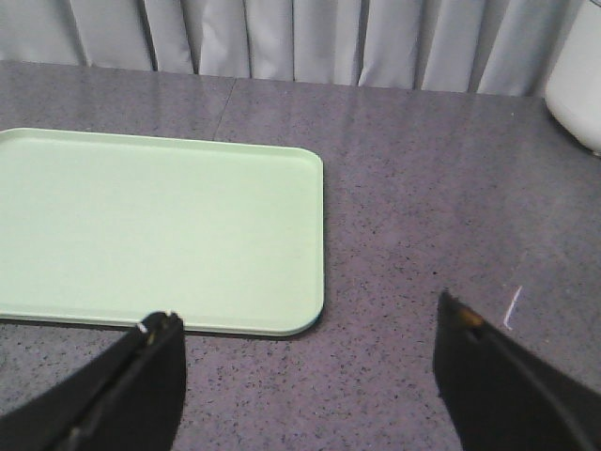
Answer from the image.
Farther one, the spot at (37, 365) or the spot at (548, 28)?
The spot at (548, 28)

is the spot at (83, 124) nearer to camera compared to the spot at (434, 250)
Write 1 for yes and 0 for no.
0

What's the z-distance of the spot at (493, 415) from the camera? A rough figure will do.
About 9 cm

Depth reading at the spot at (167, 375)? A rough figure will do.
About 10 cm

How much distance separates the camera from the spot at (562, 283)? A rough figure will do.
About 40 cm

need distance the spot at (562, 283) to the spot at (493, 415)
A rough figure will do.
About 37 cm

